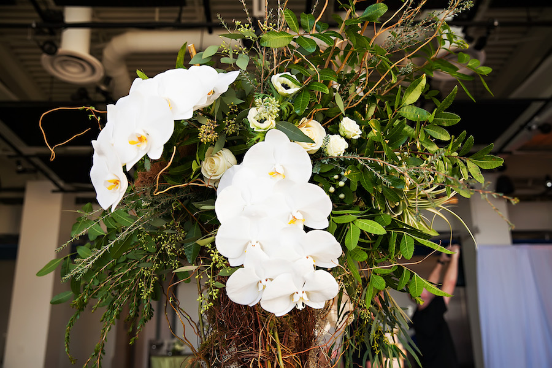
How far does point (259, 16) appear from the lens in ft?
9.73

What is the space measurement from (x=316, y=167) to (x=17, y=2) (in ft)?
14.3

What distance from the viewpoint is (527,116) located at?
4.85 m

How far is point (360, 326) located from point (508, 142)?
481 centimetres

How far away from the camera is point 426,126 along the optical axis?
2.24ft

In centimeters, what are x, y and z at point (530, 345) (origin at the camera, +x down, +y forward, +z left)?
(176, 466, -278)

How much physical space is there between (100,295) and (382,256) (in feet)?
1.61

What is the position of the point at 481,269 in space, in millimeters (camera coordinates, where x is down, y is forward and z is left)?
(1018, 5082, -2449)

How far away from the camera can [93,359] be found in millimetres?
734

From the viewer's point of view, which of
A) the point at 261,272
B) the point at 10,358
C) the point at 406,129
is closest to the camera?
the point at 261,272

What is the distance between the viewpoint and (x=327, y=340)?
83cm

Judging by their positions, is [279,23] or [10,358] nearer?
[279,23]

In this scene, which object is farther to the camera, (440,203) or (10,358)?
(10,358)

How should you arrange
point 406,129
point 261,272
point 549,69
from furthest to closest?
point 549,69, point 406,129, point 261,272

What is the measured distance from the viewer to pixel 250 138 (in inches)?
26.2

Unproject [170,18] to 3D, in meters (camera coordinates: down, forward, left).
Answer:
(-1.64, 4.23, 1.04)

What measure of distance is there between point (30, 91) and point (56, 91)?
273mm

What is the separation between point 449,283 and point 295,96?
465 centimetres

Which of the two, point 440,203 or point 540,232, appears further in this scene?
point 540,232

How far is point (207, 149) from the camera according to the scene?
64cm

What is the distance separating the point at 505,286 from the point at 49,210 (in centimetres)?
620

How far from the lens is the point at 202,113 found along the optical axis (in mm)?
686

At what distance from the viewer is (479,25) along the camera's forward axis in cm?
298
